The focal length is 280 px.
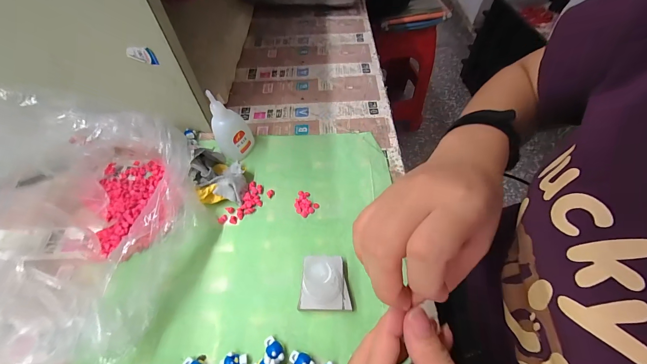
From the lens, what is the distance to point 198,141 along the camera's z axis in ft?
1.253

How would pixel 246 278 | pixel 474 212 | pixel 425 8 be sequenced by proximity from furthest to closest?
1. pixel 425 8
2. pixel 246 278
3. pixel 474 212

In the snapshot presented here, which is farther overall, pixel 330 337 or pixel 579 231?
pixel 330 337

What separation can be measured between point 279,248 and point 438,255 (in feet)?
0.638

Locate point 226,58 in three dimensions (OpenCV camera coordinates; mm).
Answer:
(-169, -216, 486)

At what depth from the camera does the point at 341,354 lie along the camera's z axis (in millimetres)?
240

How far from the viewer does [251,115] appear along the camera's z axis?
0.410m

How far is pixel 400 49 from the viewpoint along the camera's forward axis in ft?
3.100

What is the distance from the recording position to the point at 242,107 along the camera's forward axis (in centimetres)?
41.8

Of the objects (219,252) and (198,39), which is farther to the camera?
(198,39)

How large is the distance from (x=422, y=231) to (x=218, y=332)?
0.715 ft

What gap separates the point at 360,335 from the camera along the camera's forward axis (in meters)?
0.246

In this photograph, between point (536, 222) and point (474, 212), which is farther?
point (536, 222)

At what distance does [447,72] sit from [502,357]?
53.92 inches

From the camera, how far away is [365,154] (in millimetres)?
359

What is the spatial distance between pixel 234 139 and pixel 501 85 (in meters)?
0.307

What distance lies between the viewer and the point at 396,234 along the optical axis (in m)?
0.149

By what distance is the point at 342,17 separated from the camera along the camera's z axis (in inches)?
21.19

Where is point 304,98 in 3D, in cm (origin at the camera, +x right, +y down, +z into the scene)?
(-3.0, -12.9, 42.7)

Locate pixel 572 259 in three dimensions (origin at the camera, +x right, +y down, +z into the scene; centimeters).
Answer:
(14.8, 4.6, 16.5)

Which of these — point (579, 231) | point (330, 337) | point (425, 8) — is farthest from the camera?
point (425, 8)

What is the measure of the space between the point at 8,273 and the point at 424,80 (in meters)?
1.160

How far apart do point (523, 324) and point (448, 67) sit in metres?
1.411
